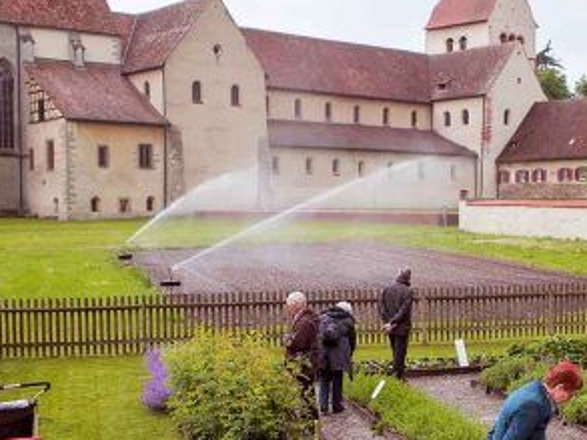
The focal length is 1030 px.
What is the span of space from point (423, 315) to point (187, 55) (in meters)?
45.8

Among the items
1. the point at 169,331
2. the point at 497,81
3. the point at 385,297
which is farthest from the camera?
the point at 497,81

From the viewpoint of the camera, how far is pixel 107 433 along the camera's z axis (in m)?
13.8

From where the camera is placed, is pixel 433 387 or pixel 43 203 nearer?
pixel 433 387

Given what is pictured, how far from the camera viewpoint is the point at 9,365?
1877 cm

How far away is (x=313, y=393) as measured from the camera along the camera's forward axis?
45.9 ft

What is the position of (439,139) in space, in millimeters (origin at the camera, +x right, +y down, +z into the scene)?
(11088, -6130, 77426)

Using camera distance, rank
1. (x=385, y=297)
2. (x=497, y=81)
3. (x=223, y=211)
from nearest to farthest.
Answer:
(x=385, y=297)
(x=223, y=211)
(x=497, y=81)

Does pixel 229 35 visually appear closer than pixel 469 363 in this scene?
No

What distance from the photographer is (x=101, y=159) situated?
6102 centimetres

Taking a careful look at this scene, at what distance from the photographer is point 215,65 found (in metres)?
65.8

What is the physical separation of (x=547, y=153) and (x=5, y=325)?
5720 cm

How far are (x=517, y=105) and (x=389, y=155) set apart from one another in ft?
36.5

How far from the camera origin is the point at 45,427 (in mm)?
14227

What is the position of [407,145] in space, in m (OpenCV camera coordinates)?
(8.36, -5.46, 74.78)

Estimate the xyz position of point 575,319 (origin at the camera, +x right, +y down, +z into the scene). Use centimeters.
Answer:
(598, 210, 2123)

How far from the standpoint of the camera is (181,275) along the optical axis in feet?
103

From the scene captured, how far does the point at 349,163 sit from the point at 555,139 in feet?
48.4

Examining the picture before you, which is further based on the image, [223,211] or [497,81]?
[497,81]

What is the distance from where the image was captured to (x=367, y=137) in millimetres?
74303

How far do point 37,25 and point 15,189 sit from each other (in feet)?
32.6

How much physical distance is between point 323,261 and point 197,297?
17.0 meters

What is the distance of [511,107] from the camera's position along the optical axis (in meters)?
76.0
